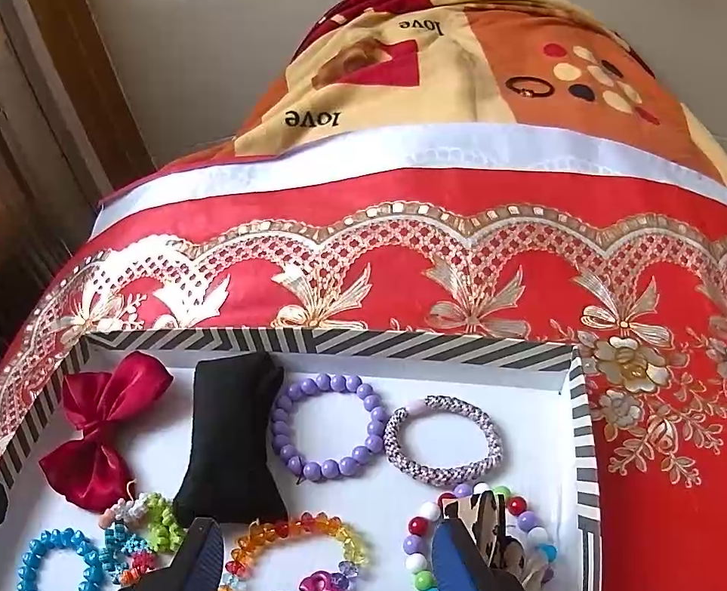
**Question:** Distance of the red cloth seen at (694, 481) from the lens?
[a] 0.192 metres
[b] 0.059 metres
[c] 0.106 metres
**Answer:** a

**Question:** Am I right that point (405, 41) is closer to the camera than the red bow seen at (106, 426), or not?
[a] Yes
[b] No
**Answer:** b

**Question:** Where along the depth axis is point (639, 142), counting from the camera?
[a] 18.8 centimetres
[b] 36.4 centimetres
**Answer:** b

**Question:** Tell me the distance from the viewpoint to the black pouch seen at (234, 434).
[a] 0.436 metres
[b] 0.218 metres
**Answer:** b

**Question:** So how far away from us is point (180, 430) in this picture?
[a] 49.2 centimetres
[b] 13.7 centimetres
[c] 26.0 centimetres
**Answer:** c

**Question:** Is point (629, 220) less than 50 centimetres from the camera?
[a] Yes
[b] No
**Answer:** a

